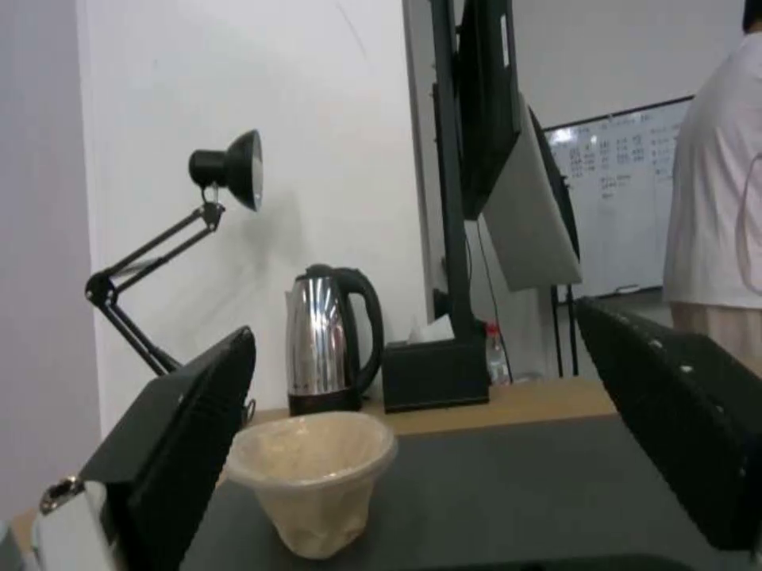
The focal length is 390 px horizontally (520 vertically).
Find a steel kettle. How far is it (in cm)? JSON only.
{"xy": [329, 379], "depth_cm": 75.8}
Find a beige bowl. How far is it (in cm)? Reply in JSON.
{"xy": [302, 484], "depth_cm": 27.7}
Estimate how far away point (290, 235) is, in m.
0.933
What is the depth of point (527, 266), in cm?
196.7
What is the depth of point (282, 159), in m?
0.937
